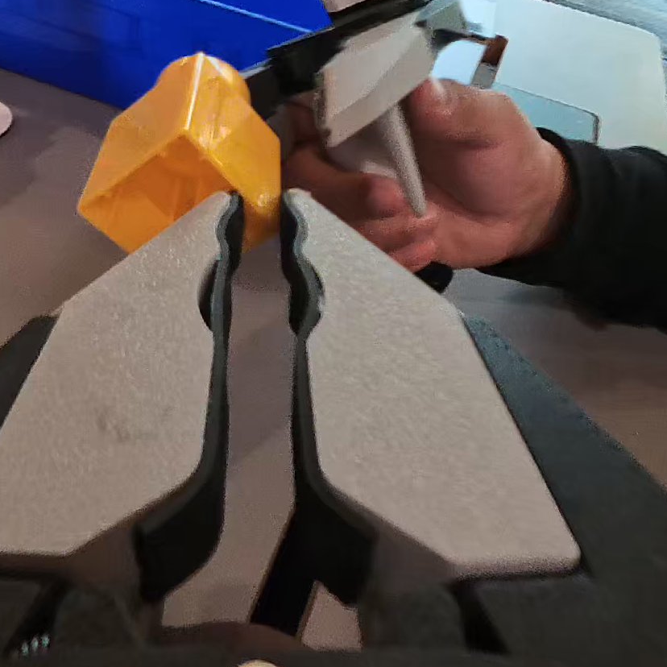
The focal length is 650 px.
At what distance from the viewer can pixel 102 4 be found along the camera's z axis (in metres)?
0.375

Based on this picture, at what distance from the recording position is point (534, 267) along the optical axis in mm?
353

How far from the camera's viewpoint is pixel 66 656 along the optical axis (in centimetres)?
5.5

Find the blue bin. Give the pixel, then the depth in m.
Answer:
(127, 33), 0.387 m

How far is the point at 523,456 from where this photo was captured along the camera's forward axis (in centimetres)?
8.0

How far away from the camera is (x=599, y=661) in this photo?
0.208 ft

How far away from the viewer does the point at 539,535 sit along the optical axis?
0.237ft

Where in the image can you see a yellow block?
(185, 150)

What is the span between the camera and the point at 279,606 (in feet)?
0.839
